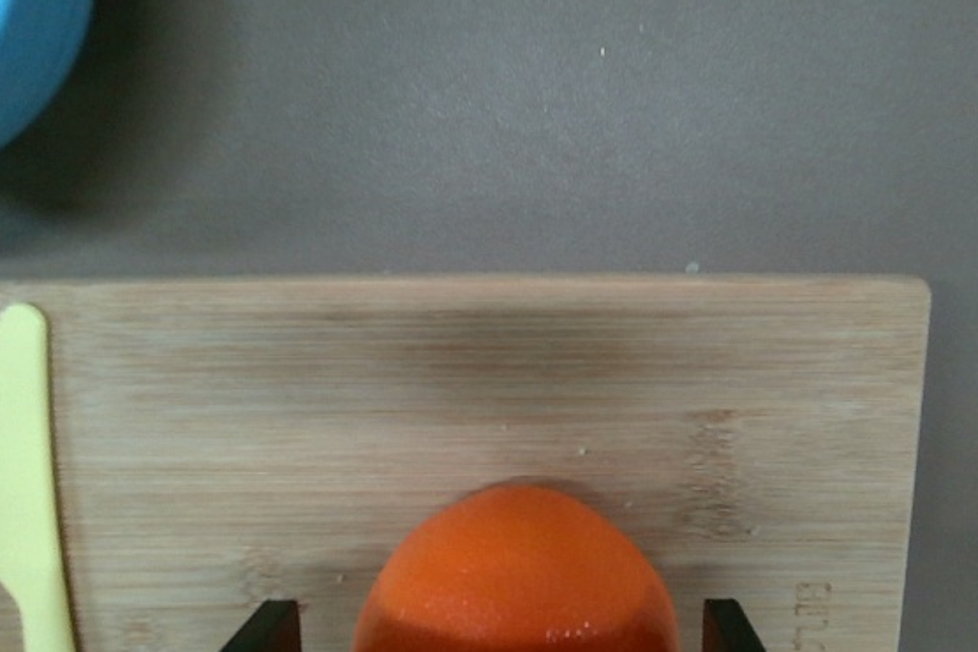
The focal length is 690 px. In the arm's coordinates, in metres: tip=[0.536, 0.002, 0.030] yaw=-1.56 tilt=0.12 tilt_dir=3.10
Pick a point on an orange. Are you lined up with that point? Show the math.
Orange: pixel (515, 631)
Going straight down, the gripper lands at: (503, 614)
Offset right in the image: about 0.004 m
Offset up in the image: about 0.013 m (measured in the arm's xy plane; from this camera angle, the point appears below the landing spot)
Image right, in the arm's axes = (cos(yaw), sin(yaw)) = (cos(-1.56), sin(-1.56)) = (0.011, -1.000)
Image up, in the arm's axes = (-sin(yaw), cos(yaw)) = (1.000, 0.011)
Move = offset right * image right + offset up * image up = 0.004 * (0.011, -1.000) + 0.013 * (1.000, 0.011) = (0.013, -0.004) m
Goal = tip + move = (0.536, 0.002) + (0.013, -0.004) = (0.549, -0.002) m
Distance to move = sqrt(0.013^2 + (-0.004)^2) = 0.014 m
Lined up (within 0.02 m)? 0.014 < 0.02, so yes
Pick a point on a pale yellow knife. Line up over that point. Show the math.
Pale yellow knife: pixel (25, 508)
Going straight down, the gripper lands at: (503, 614)
Offset right in the image: about -0.126 m
Offset up in the image: about 0.021 m
Image right, in the arm's axes = (cos(yaw), sin(yaw)) = (cos(-1.56), sin(-1.56)) = (0.011, -1.000)
Image up, in the arm's axes = (-sin(yaw), cos(yaw)) = (1.000, 0.011)
Move = offset right * image right + offset up * image up = -0.126 * (0.011, -1.000) + 0.021 * (1.000, 0.011) = (0.020, 0.126) m
Goal = tip + move = (0.536, 0.002) + (0.020, 0.126) = (0.556, 0.128) m
Distance to move = sqrt(0.020^2 + 0.126^2) = 0.128 m
Already lined up (within 0.02 m)? 0.128 >= 0.02, so no
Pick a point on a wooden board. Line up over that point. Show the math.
Wooden board: pixel (508, 402)
Going straight down, the gripper lands at: (503, 614)
Offset right in the image: about 0.001 m
Offset up in the image: about 0.047 m
Image right, in the arm's axes = (cos(yaw), sin(yaw)) = (cos(-1.56), sin(-1.56)) = (0.011, -1.000)
Image up, in the arm's axes = (-sin(yaw), cos(yaw)) = (1.000, 0.011)
Move = offset right * image right + offset up * image up = 0.001 * (0.011, -1.000) + 0.047 * (1.000, 0.011) = (0.047, 0.000) m
Goal = tip + move = (0.536, 0.002) + (0.047, 0.000) = (0.583, 0.002) m
Distance to move = sqrt(0.047^2 + 0.000^2) = 0.047 m
Already lined up (within 0.02 m)? 0.047 >= 0.02, so no
